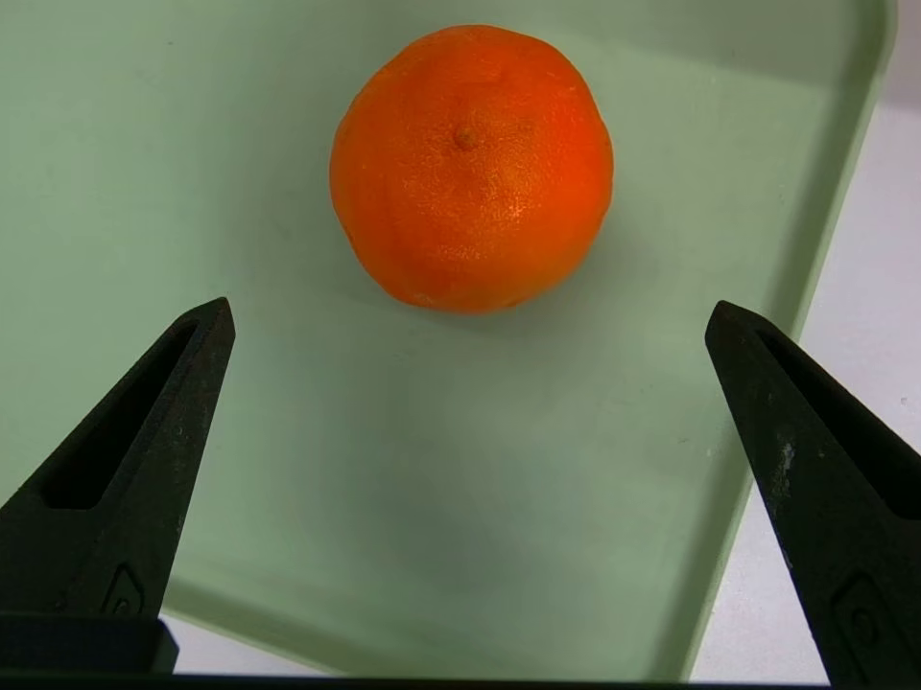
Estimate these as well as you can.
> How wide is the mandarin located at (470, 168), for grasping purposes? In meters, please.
Something like 0.066 m.
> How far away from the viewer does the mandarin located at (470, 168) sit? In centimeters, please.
Depth: 13.8 cm.
